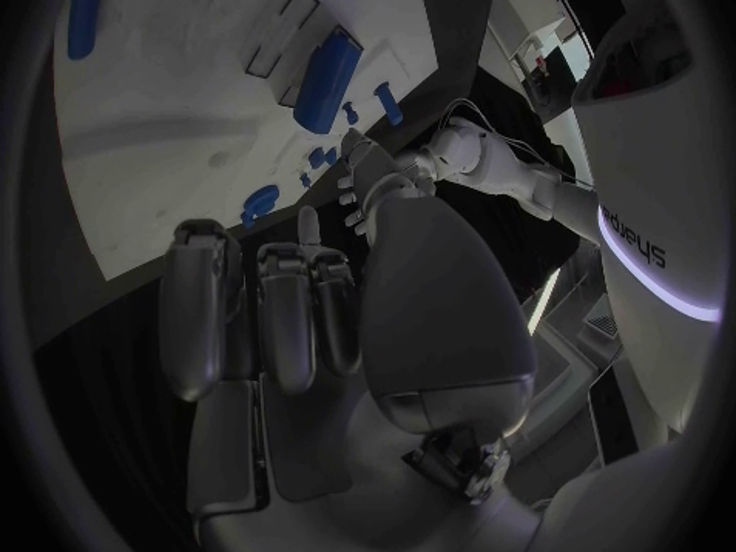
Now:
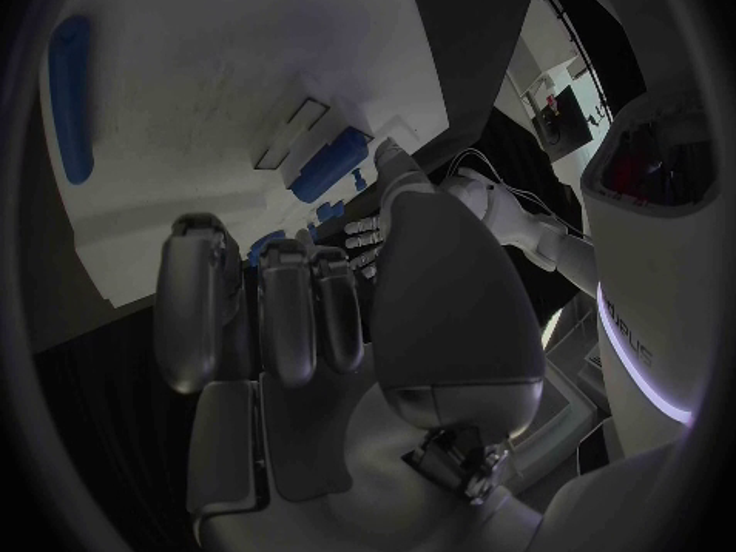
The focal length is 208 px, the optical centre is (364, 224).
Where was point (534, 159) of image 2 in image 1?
[526, 121]
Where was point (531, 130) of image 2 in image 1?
[521, 92]
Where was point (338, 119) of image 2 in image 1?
[329, 17]
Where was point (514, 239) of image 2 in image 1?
[509, 188]
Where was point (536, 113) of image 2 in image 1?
[525, 75]
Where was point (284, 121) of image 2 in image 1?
[277, 14]
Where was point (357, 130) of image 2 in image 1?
[347, 33]
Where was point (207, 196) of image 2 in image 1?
[197, 118]
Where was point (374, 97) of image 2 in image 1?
[362, 12]
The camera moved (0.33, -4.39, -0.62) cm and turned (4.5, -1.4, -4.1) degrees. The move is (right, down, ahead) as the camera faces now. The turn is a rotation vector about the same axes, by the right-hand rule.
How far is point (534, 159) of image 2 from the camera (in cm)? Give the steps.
Same point in image 1: (526, 121)
Lens distortion: too large to triangulate
Depth by eye ≈ 111.2 cm
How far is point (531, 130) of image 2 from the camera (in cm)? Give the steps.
Same point in image 1: (521, 92)
Lens distortion: too large to triangulate
Depth by eye ≈ 112.3 cm
